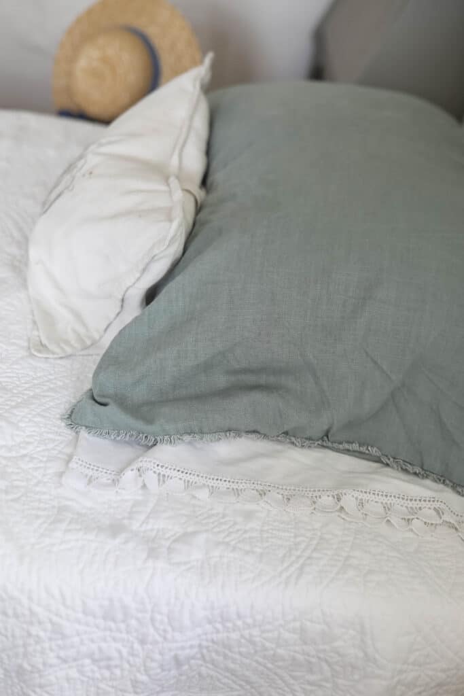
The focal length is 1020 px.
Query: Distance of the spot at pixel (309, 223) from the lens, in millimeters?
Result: Close to 1112 mm.
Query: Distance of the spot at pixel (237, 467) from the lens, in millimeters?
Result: Close to 1085 mm.
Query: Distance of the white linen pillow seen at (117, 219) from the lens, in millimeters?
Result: Close to 1148 mm.
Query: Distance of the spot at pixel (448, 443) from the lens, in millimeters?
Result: Close to 1088 mm.
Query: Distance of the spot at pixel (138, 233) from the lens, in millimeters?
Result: Close to 1131 mm.
